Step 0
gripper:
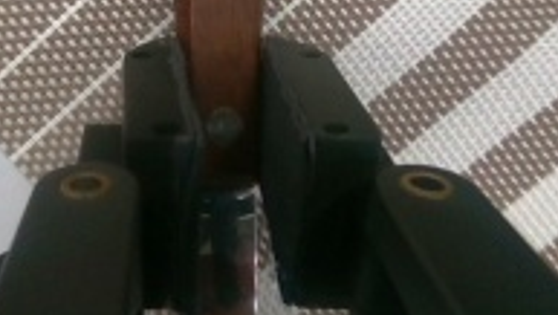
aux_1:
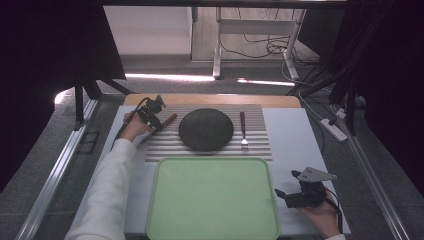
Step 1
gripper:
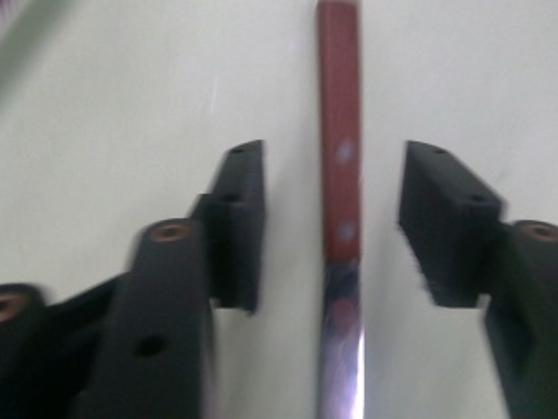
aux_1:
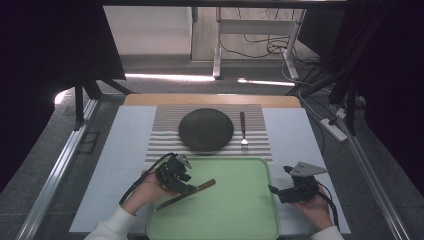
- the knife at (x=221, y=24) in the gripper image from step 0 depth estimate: 9.5 centimetres.
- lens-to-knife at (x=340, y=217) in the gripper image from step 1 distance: 13.4 centimetres.
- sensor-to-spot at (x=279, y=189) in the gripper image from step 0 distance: 9.1 centimetres.
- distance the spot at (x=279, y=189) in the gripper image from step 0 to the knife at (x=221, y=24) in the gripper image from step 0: 2.7 centimetres.
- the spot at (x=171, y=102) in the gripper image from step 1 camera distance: 13.8 centimetres.
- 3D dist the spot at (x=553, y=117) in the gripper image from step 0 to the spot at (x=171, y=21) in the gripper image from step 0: 7.4 centimetres.
